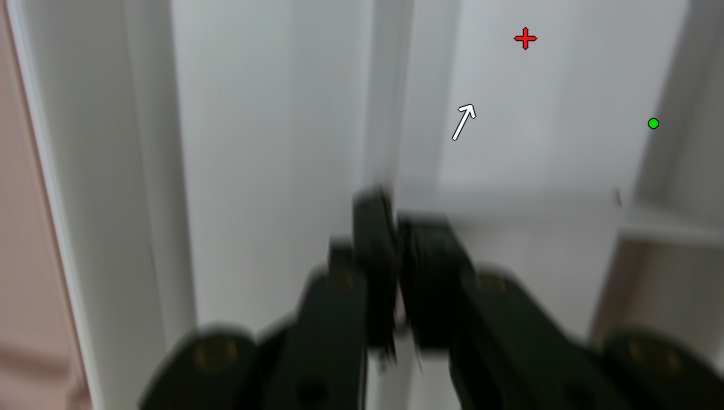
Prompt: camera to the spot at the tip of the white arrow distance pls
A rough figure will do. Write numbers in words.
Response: thirteen centimetres

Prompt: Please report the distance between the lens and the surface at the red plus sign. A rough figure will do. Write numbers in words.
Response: thirteen centimetres

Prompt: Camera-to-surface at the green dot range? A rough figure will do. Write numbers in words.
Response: thirteen centimetres

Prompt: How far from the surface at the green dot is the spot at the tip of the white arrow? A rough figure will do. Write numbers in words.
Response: six centimetres

